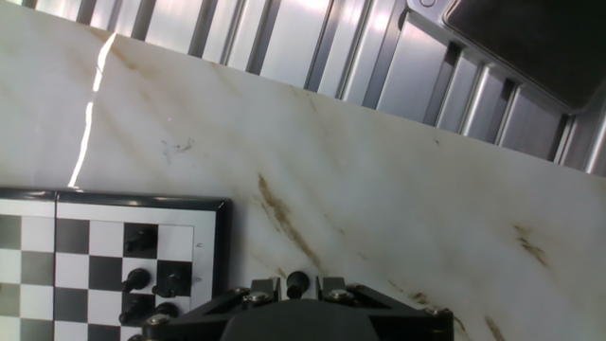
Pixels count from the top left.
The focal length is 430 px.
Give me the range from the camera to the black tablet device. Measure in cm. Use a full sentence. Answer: Looking through the camera, the black tablet device is about 25.1 cm away.
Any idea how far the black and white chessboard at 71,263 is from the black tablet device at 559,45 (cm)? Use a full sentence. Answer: In the real scene, the black and white chessboard at 71,263 and the black tablet device at 559,45 are separated by 32.5 cm, point to point.
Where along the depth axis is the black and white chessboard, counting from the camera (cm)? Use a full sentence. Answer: From the viewpoint of this photo, the black and white chessboard is 27.3 cm away.
